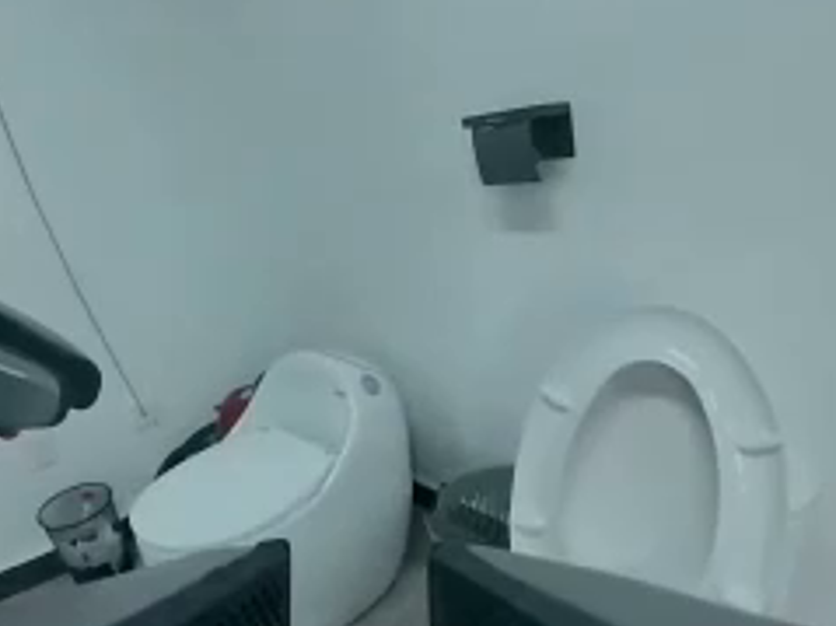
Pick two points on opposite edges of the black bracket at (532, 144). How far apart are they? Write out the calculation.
Actual span: about 18.8 cm
Endpoints: (476, 154), (572, 137)
Apparent span = sqrt((572 - 476)^2 + (154 - 137)^2) = 97 px
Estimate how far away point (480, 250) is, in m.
1.187
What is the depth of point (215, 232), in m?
1.769
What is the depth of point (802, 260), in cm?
69.5
